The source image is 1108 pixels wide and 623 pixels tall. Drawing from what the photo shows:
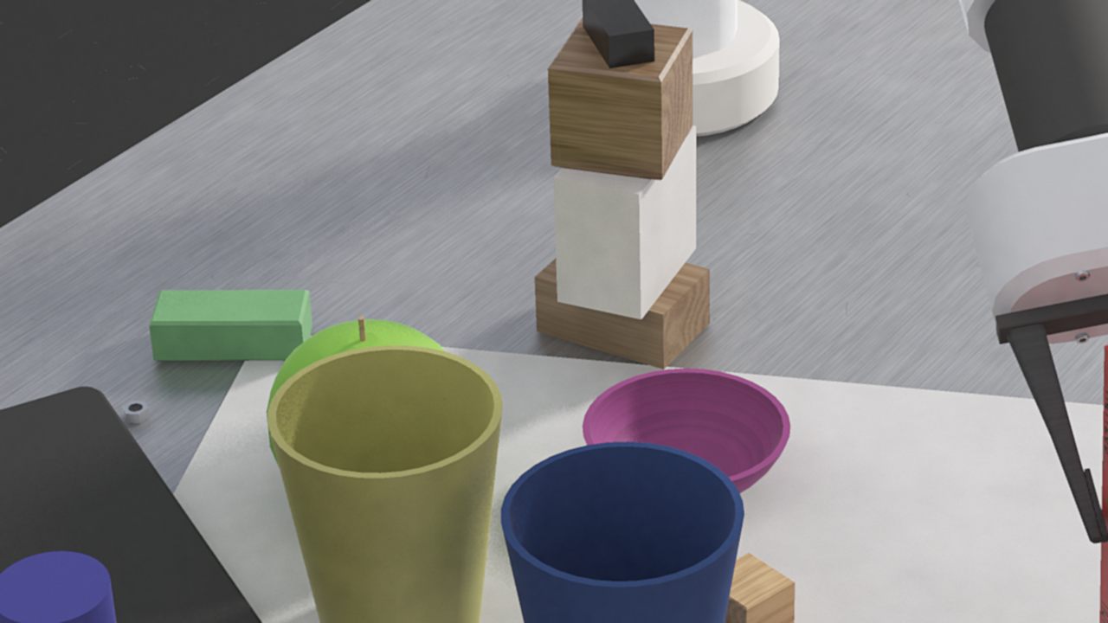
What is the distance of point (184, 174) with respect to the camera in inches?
53.38

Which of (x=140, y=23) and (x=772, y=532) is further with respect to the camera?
(x=140, y=23)

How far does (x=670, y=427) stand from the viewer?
1.15 metres

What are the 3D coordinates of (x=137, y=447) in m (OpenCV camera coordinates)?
(-0.170, 0.056, 1.139)

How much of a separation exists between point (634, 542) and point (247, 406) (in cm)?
23.9

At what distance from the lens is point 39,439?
114.6cm

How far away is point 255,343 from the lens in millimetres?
1207

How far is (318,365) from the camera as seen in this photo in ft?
3.37

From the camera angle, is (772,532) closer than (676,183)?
Yes

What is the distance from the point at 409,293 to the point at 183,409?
128 millimetres

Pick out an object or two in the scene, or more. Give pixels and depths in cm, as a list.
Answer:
- cube [621,106]: 114.1 cm

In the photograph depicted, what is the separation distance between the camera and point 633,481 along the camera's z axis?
100.1cm

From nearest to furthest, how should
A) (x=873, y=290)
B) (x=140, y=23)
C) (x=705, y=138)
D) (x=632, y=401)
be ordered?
1. (x=632, y=401)
2. (x=873, y=290)
3. (x=705, y=138)
4. (x=140, y=23)

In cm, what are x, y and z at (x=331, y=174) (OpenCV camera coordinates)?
(-10.7, -6.6, 135.2)

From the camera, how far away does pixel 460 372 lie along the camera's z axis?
102.8cm

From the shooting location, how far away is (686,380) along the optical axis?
115.0 centimetres

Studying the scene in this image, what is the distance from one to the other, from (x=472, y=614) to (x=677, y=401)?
161 mm

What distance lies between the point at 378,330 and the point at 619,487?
141mm
